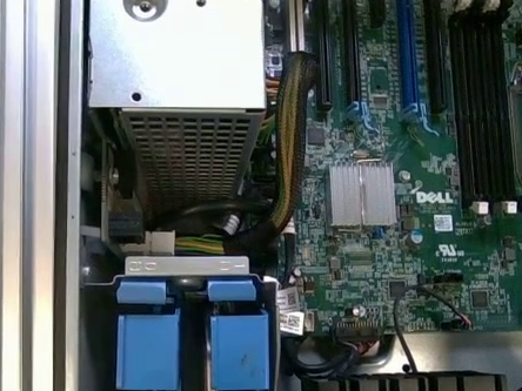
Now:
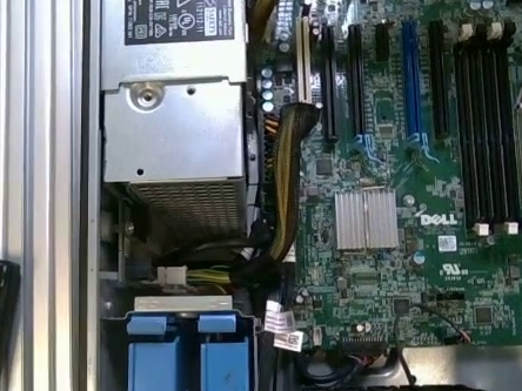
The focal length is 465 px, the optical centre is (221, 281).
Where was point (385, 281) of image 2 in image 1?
[379, 261]
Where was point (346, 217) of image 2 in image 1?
[340, 191]
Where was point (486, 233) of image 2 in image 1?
[485, 211]
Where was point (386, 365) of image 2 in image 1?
[378, 354]
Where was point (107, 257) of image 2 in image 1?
[85, 210]
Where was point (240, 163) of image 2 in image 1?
[262, 93]
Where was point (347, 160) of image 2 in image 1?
[340, 130]
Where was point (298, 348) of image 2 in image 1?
[299, 330]
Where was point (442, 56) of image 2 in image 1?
[439, 26]
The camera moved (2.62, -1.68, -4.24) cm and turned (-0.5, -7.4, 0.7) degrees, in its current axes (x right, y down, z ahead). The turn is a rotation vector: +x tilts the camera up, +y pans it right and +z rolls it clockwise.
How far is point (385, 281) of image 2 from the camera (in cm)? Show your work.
Match in image 1: (379, 261)
Lens distortion: small
With the camera's turn undone = (379, 261) rotated by (0.5, 7.4, -0.7) degrees = (449, 253)
Disparity in x = 449 - 385 = 64 px
Pixels from centre = 449 - 221 = 228 px
Depth = (focal length * move right - pixels from centre * move ahead) / disparity = (465 * 2.62 - 228 * (-4.24)) / 64 = (1218.3 - (-966.72)) / 64 = 2185.02 / 64 = 34.1 cm
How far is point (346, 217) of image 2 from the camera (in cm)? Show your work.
Match in image 1: (340, 191)
Lens distortion: small
With the camera's turn undone = (340, 191) rotated by (0.5, 7.4, -0.7) degrees = (406, 181)
Disparity in x = 406 - 346 = 60 px
Pixels from centre = 406 - 221 = 185 px
Depth = (focal length * move right - pixels from centre * move ahead) / disparity = (465 * 2.62 - 185 * (-4.24)) / 60 = (1218.3 - (-784.4)) / 60 = 2002.7 / 60 = 33.4 cm
